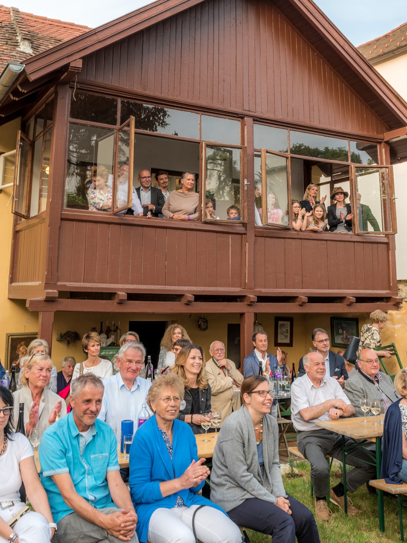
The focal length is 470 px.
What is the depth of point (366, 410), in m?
5.324
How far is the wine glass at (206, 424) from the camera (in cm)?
448.8
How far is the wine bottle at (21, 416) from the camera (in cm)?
420.3
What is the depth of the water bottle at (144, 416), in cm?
441.4
